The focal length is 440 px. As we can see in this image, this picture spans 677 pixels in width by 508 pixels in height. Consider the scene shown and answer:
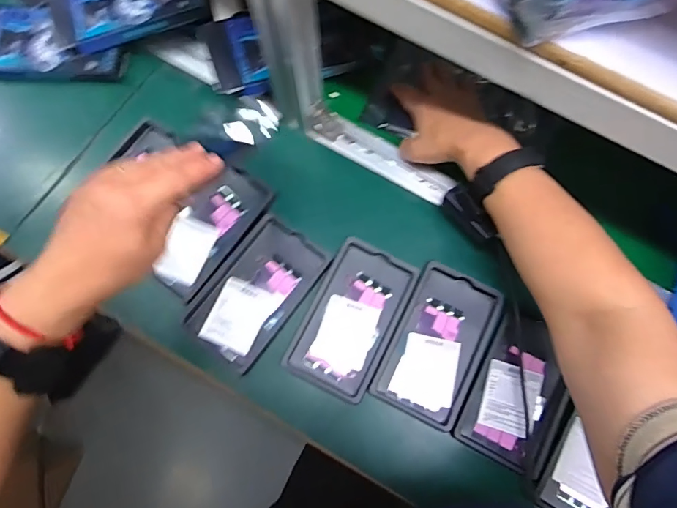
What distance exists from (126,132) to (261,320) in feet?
0.924

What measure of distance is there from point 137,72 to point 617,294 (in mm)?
586

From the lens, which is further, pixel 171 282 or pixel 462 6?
pixel 171 282

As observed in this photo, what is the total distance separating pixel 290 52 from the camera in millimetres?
419

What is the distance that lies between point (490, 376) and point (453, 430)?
2.73 inches

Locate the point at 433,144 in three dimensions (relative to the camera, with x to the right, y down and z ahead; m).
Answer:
(0.104, -0.119, 0.470)

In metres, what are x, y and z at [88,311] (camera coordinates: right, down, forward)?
(-0.176, 0.041, 0.318)

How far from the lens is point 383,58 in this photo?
0.573 metres

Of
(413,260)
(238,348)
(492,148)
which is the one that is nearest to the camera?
(492,148)

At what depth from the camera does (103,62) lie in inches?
21.58

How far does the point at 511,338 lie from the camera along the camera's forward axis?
467 millimetres

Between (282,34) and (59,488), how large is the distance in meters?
1.182

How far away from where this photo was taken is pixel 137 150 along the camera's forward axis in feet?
1.699

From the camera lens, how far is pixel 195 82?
557 mm

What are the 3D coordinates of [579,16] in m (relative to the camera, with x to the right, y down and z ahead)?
(0.161, -0.158, 0.282)

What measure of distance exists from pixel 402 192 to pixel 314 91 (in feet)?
0.514

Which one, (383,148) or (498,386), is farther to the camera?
(383,148)

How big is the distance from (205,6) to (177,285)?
1.104 ft

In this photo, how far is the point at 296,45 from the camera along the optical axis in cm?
41.9

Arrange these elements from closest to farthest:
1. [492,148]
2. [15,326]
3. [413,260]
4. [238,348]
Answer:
[15,326], [492,148], [238,348], [413,260]

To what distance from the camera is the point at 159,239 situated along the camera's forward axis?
0.332 metres

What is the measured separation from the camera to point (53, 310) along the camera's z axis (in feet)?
0.987
